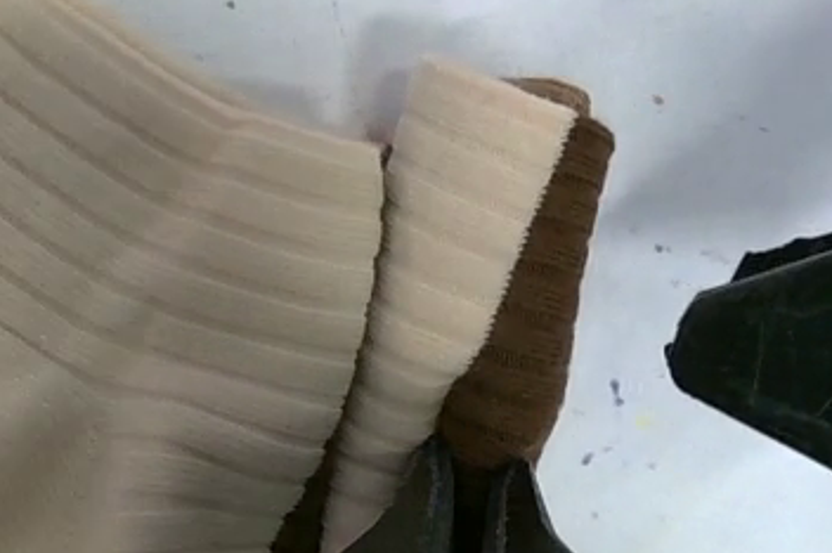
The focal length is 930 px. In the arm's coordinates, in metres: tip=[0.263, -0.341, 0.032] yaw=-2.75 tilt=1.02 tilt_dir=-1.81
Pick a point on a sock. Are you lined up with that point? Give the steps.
Sock: pixel (478, 145)
Spot straight below the gripper: (415, 456)
Error right in the image ~ -0.009 m (measured in the arm's xy plane; from this camera angle, the point appears right of the landing spot)
Error up in the image ~ 0.051 m
Image right, in the arm's axes = (cos(yaw), sin(yaw)) = (cos(-2.75), sin(-2.75)) = (-0.924, -0.382)
Image up, in the arm's axes = (-sin(yaw), cos(yaw)) = (0.382, -0.924)
Move = error right * image right + error up * image up = -0.009 * (-0.924, -0.382) + 0.051 * (0.382, -0.924) = (0.028, -0.044) m
Goal = tip + move = (0.263, -0.341) + (0.028, -0.044) = (0.291, -0.385) m
Length of the move = sqrt(0.028**2 + (-0.044)**2) = 0.052 m
Lined up (within 0.02 m)? 0.052 >= 0.02, so no
